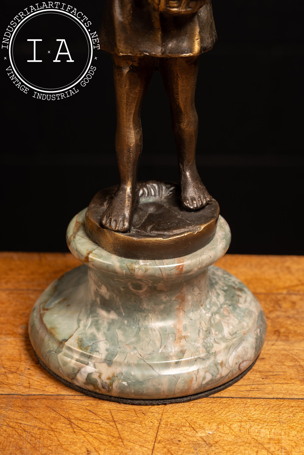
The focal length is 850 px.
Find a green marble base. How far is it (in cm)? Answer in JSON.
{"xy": [147, 322], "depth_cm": 39.0}
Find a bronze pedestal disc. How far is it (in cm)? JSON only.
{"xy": [153, 224], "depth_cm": 38.8}
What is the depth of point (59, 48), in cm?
47.9
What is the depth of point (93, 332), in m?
0.391
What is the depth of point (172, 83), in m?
0.382
